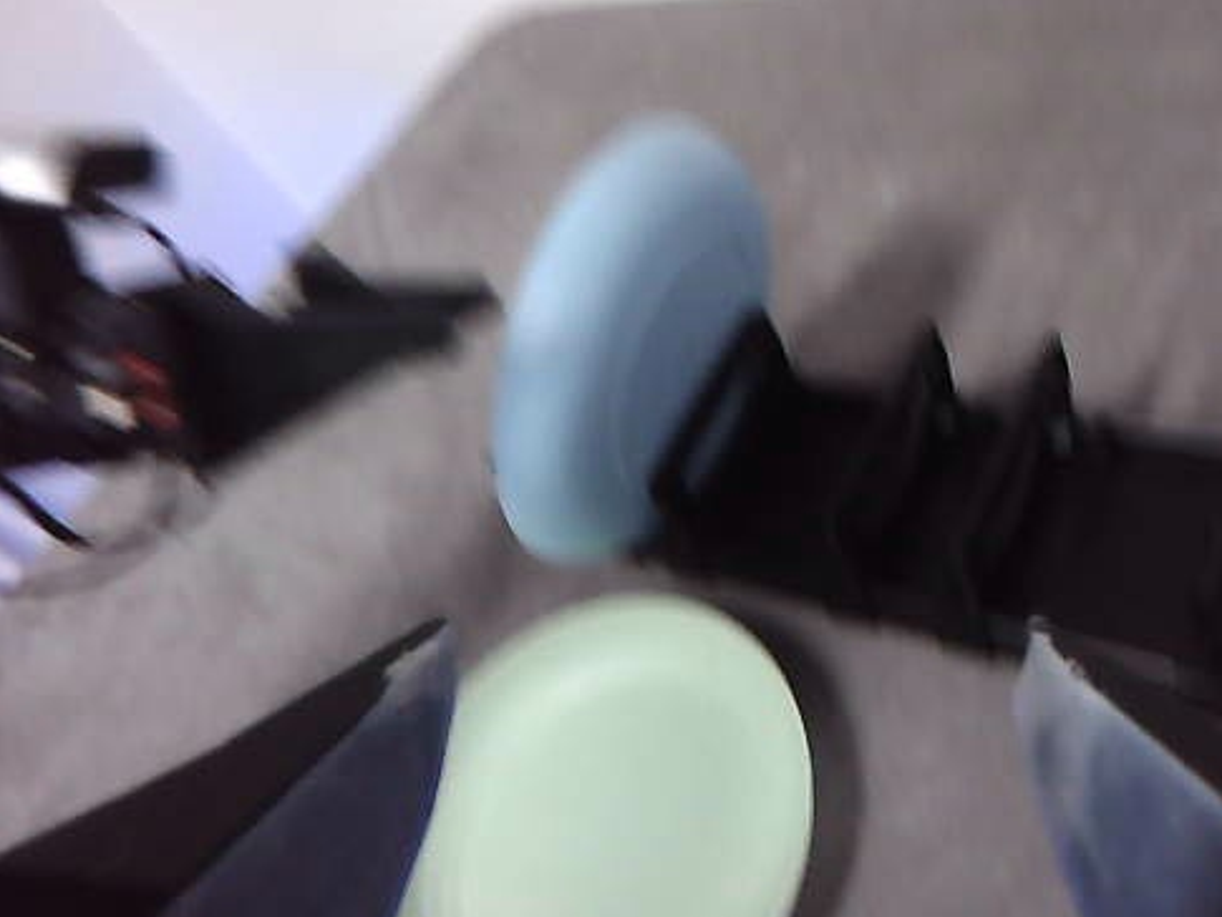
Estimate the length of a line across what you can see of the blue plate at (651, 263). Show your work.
True span ≈ 17.9 cm
Opposite edges: (519, 537), (717, 141)
Apparent span = √((717 − 519)² + (537 − 141)²) = 443 px
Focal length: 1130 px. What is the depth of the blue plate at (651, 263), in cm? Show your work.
Depth = focal length × true span / apparent span = 1130 × 17.9 / 443 = 45.7 cm
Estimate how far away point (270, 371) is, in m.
0.36
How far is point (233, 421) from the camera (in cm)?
36.7
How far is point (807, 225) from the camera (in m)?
0.67
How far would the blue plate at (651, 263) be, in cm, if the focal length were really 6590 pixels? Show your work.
Depth = focal length × true span / apparent span = 6590 × 17.9 / 443 = 266.3 cm
